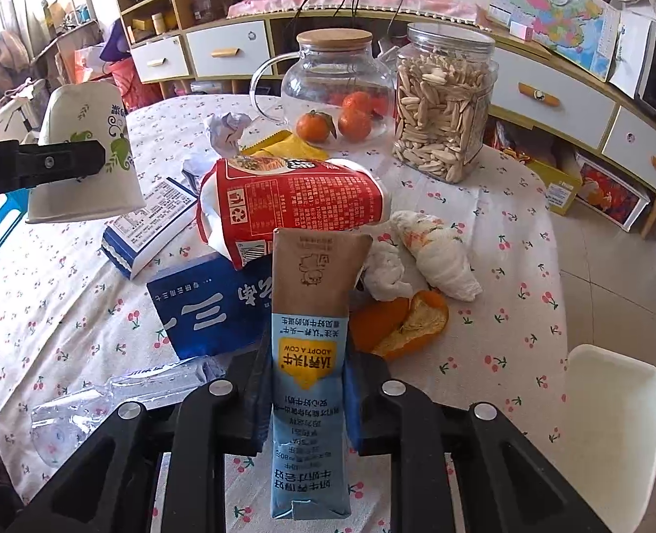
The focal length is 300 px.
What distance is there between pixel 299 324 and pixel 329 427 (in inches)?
1.46

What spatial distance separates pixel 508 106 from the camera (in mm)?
621

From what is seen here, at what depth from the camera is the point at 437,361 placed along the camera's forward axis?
0.610 ft

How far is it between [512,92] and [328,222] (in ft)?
2.57

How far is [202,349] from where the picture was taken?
0.552 feet

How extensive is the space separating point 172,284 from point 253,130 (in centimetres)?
27.5

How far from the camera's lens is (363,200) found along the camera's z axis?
5.90 inches

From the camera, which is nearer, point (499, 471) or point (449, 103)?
point (499, 471)

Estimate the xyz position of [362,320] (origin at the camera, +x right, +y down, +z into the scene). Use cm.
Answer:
(2.2, 3.4, 18.9)

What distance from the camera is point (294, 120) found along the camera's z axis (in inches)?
12.99

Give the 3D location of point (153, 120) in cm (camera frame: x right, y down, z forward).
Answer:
(-31.4, -26.4, 43.5)

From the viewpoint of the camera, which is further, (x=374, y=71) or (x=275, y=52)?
(x=275, y=52)

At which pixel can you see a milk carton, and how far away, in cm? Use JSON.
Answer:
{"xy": [312, 368], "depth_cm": 9.2}

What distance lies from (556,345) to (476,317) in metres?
0.08

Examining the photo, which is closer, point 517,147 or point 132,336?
point 132,336

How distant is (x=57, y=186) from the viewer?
0.11 metres

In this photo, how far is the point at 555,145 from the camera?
759 millimetres

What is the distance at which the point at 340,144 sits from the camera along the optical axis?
33.2cm
